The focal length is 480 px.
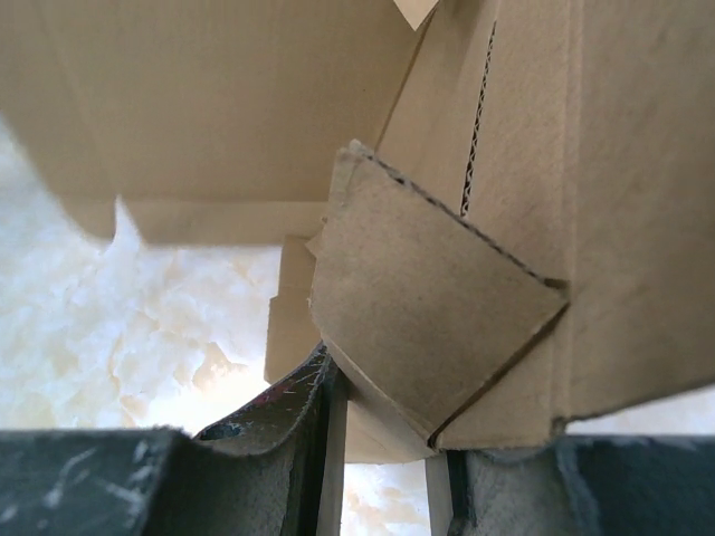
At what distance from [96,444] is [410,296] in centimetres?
4.8

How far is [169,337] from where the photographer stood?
298 mm

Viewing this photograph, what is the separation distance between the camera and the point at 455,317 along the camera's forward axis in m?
0.069

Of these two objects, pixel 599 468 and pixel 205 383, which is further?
pixel 205 383

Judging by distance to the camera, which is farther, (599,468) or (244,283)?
(244,283)

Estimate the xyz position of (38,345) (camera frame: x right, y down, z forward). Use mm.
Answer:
(-193, 47, 310)

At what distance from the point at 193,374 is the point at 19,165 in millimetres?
215

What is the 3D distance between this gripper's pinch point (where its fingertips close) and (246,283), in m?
0.175

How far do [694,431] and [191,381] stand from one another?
276mm

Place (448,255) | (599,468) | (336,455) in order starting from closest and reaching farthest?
(599,468) → (448,255) → (336,455)

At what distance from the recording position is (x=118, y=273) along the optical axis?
32.1 centimetres

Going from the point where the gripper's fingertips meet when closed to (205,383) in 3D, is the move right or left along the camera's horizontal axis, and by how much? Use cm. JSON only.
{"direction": "left", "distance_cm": 9.6}

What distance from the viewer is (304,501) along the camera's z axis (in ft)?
0.215

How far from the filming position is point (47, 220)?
345mm

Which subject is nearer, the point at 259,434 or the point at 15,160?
the point at 259,434

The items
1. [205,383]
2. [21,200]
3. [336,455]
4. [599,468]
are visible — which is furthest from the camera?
[21,200]

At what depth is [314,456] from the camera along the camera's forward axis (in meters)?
0.074

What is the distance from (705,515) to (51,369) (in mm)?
344

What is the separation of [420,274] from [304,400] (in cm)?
3.5

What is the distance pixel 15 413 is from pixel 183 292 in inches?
4.53

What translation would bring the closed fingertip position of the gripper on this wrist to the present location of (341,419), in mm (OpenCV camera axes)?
(-13, 11, -46)

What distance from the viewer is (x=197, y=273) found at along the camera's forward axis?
0.312 metres

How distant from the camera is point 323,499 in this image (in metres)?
0.081

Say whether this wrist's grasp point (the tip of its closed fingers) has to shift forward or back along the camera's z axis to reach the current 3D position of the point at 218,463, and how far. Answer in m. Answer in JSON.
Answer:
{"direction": "back", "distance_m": 0.106}

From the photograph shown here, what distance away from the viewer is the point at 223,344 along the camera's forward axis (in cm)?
29.2

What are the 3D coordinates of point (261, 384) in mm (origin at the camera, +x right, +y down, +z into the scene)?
(-53, 66, 279)

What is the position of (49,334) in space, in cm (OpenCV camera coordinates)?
(-18.7, 4.1, 31.1)
